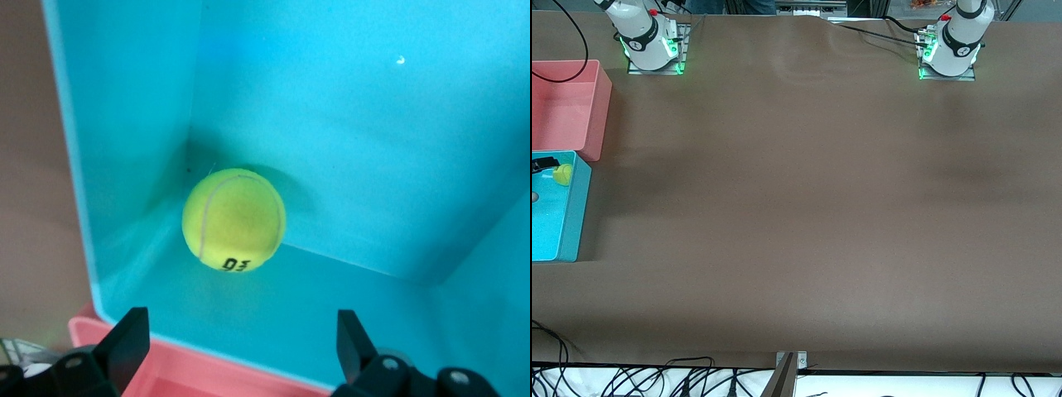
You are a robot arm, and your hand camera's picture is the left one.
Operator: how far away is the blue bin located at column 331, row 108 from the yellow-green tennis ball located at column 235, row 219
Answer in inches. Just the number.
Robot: 3.4
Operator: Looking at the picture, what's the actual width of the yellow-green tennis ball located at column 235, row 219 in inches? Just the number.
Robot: 2.6
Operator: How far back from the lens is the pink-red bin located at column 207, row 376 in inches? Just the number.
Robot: 16.6
